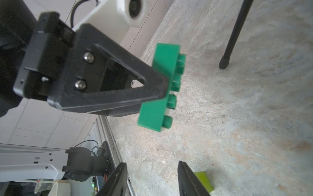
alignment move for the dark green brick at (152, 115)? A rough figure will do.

0 cm right, 4 cm up

